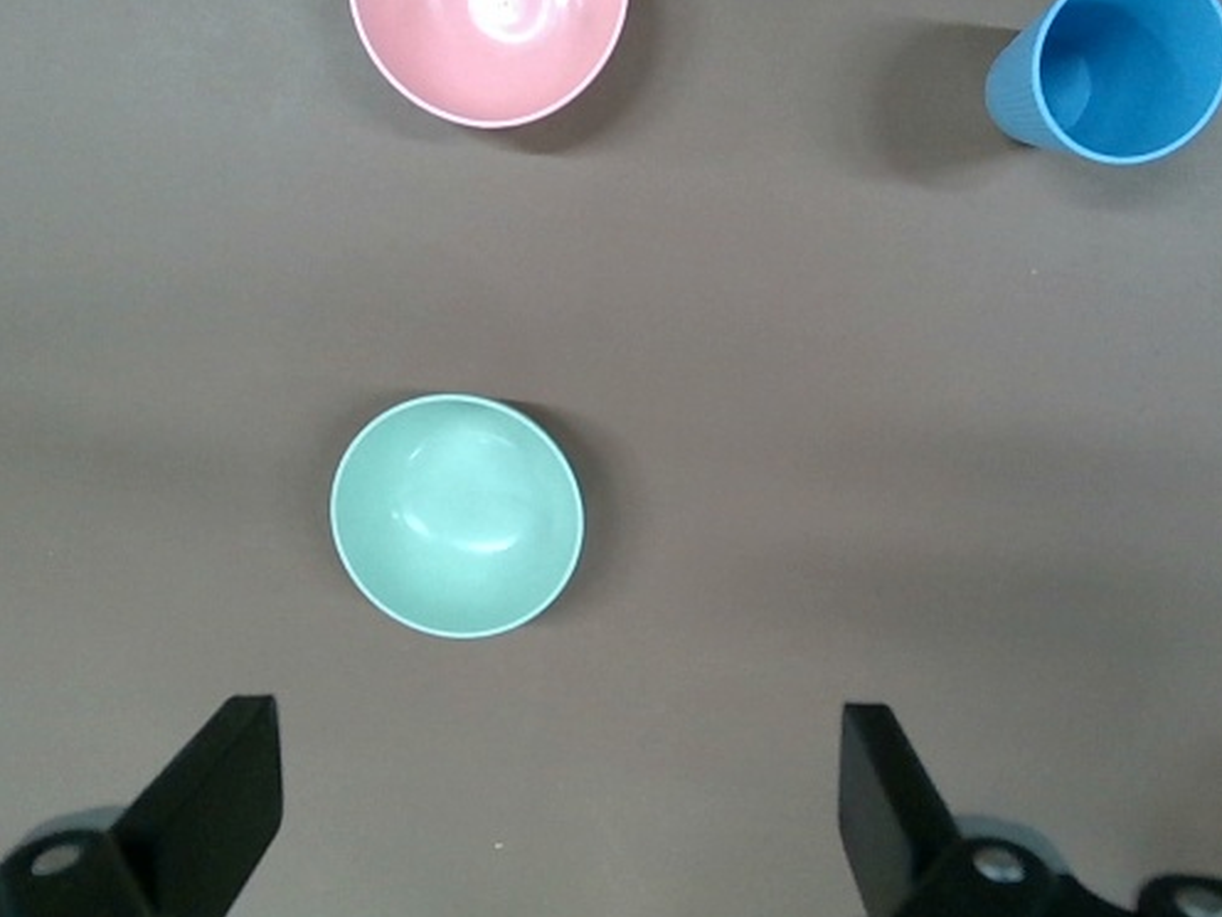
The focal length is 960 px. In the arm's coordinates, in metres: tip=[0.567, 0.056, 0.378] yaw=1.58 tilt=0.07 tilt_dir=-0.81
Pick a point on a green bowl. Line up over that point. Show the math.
Green bowl: pixel (454, 496)
Where the gripper would land: (641, 370)
Offset right in the image ≈ -0.110 m
Offset up in the image ≈ -0.073 m
Image right, in the arm's axes = (cos(yaw), sin(yaw)) = (cos(1.58), sin(1.58)) = (-0.009, 1.000)
Image up, in the arm's axes = (-sin(yaw), cos(yaw)) = (-1.000, -0.009)
Move = offset right × image right + offset up × image up = -0.110 × (-0.009, 1.000) + (-0.073) × (-1.000, -0.009) = (0.074, -0.109) m
New position = tip + move = (0.567, 0.056) + (0.074, -0.109) = (0.641, -0.053) m
Distance to move = √(0.074² + (-0.109)²) = 0.132 m
Lined up before the move (within 0.02 m)? 0.132 ≥ 0.02, so no
